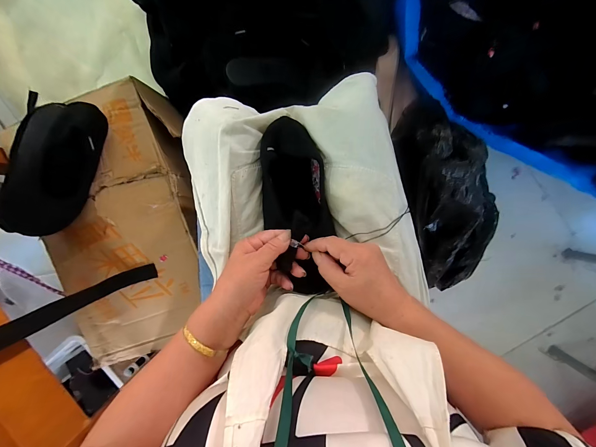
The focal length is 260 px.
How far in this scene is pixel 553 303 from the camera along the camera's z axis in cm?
82.0

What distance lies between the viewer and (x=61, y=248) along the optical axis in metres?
0.559

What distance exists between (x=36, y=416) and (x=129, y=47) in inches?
36.12

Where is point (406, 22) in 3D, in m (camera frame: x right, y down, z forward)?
(0.236, -0.437, 0.571)

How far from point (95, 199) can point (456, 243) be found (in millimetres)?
753

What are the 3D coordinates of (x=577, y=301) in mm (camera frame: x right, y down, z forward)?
(825, 231, 776)

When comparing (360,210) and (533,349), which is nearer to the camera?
(360,210)

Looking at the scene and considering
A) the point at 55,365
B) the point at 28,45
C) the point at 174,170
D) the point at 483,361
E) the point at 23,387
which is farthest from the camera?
the point at 28,45

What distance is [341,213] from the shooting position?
374mm

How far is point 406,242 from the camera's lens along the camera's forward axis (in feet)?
1.268

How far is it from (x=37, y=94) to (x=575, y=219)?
1.695 meters

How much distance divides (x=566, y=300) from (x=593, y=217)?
271 mm

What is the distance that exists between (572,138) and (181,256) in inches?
39.03

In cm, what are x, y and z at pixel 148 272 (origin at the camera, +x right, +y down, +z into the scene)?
(-30.5, 9.9, 53.5)

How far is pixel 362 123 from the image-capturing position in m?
0.354

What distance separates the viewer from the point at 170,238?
1.795ft

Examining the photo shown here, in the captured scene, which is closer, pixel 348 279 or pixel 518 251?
pixel 348 279

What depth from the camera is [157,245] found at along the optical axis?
1.769ft

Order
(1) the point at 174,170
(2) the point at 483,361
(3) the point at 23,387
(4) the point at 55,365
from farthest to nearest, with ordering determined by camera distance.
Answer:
(4) the point at 55,365, (1) the point at 174,170, (3) the point at 23,387, (2) the point at 483,361

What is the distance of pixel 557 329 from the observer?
0.806 m

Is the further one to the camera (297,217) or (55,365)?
(55,365)

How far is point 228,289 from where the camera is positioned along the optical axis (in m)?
0.295

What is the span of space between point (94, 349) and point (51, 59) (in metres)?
0.865
